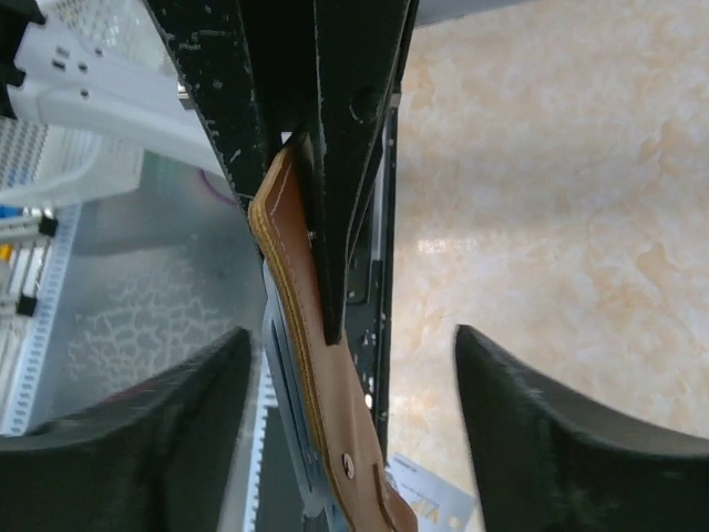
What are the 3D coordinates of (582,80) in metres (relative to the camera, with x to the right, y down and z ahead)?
(0.237, -0.193, 0.491)

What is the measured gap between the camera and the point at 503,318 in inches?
17.67

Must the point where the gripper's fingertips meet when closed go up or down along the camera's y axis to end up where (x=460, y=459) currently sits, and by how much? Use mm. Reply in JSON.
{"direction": "down", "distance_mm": 152}

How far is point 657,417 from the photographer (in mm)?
380

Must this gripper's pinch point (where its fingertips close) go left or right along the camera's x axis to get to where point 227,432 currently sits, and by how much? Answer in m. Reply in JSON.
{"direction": "left", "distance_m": 0.032}

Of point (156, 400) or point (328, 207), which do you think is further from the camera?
point (328, 207)

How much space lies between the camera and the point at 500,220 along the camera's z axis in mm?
479

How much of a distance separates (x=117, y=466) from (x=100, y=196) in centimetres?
71.4

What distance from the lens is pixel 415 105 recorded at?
55.8 cm

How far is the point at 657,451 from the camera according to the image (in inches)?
2.18

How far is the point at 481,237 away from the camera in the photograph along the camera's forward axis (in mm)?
481

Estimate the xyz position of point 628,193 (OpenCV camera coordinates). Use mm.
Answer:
(257, -68, 441)

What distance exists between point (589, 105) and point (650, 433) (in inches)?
19.34

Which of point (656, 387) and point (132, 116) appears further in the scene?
point (656, 387)

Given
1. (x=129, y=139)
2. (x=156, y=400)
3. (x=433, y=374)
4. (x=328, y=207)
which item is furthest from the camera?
(x=433, y=374)

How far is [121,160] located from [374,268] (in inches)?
14.73

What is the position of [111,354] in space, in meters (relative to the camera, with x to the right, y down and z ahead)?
(-0.307, 0.111, 0.608)

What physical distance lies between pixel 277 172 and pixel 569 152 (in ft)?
1.421

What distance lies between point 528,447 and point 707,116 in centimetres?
49.1

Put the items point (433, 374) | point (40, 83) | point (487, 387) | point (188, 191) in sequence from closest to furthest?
point (487, 387)
point (40, 83)
point (433, 374)
point (188, 191)

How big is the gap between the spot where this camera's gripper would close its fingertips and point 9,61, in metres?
0.324

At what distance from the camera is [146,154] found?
27.42 inches

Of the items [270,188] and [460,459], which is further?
[460,459]

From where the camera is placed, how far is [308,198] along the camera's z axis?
0.457 ft

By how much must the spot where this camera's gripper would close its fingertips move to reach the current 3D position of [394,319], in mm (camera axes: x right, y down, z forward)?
(42, 33, 340)

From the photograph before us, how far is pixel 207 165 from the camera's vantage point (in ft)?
1.336

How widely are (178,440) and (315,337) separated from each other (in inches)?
1.88
